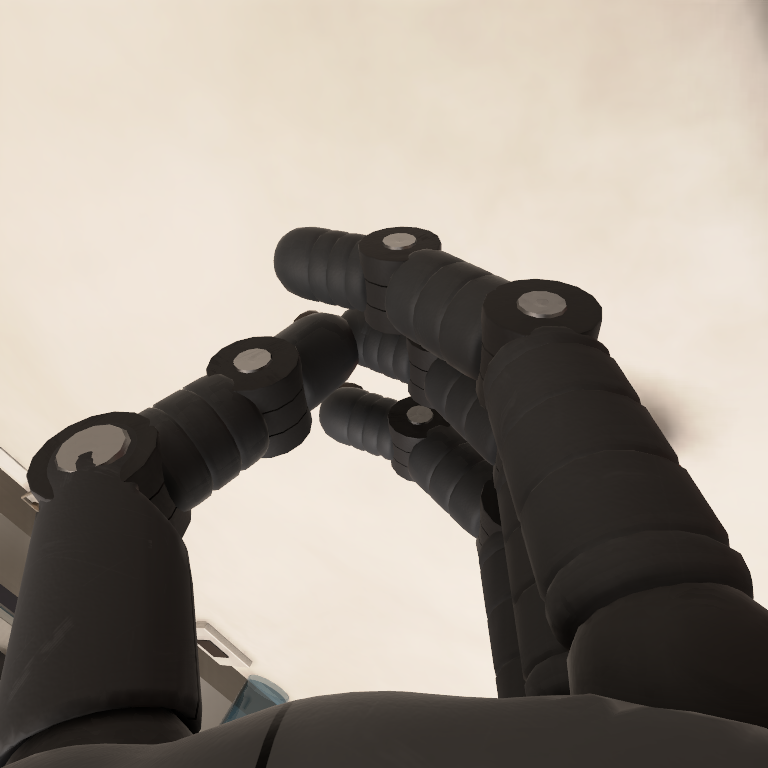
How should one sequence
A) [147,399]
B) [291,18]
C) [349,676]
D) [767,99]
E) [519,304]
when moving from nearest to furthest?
[519,304] → [767,99] → [291,18] → [147,399] → [349,676]

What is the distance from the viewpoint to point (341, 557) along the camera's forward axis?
1.911 feet

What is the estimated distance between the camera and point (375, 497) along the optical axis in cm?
48.7

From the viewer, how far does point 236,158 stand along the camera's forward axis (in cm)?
32.4

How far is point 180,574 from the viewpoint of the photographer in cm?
7.8

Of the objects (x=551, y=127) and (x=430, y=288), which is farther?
(x=551, y=127)

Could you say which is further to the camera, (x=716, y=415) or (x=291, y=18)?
(x=716, y=415)

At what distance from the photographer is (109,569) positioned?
7.1cm

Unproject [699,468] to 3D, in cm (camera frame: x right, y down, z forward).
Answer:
(20.2, 5.4, 33.2)

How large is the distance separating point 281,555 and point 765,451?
20.11 inches

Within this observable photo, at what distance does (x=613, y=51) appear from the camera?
222 mm

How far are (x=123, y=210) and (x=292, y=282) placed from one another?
0.346 meters

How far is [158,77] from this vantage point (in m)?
0.311

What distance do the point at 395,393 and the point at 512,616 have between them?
0.307 m

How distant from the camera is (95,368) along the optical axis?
53.8 cm

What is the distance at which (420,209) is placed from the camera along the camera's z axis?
0.979ft

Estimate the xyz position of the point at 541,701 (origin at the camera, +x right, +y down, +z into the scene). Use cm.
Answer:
(1.2, 2.4, 3.9)

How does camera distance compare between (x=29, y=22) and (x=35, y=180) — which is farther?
(x=35, y=180)

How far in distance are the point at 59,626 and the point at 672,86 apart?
0.276 meters

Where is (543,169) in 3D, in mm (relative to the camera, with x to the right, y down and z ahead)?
(80, -108, 261)

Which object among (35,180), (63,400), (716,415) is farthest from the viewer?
(63,400)

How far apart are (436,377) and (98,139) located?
0.362 metres

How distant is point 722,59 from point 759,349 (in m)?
0.143
